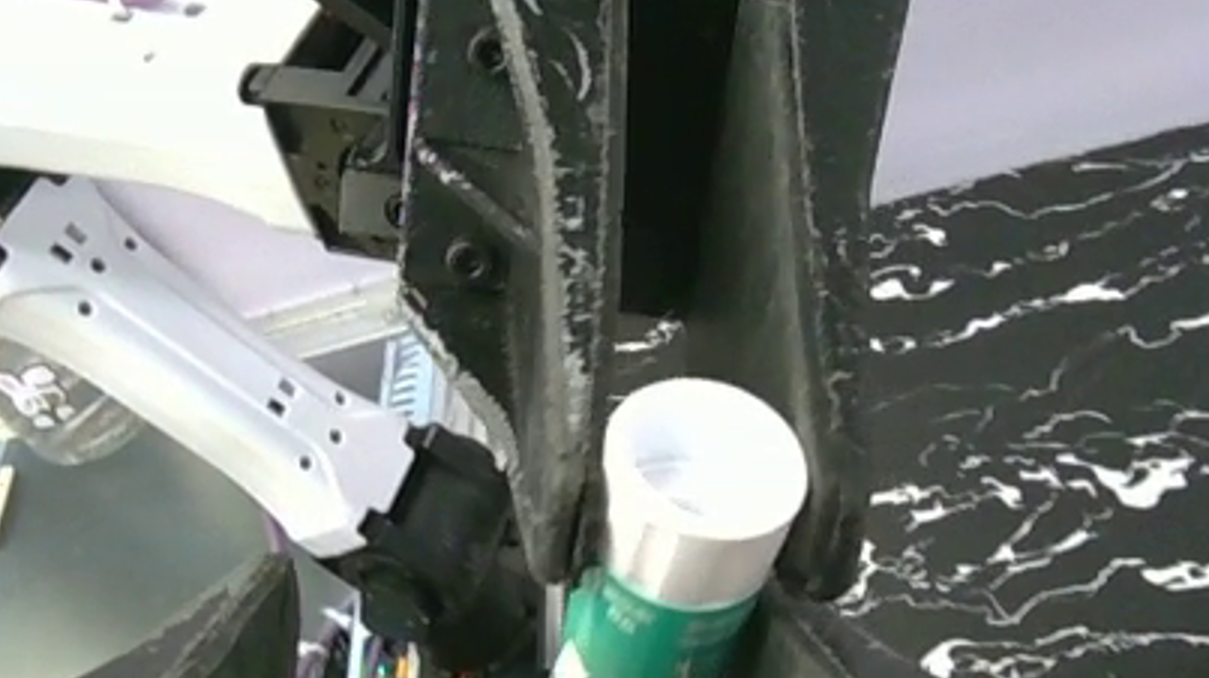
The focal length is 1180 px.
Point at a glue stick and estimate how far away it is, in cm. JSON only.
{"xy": [706, 475], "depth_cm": 11.2}
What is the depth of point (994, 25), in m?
0.686
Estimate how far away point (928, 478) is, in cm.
60.5
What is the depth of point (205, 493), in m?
0.799
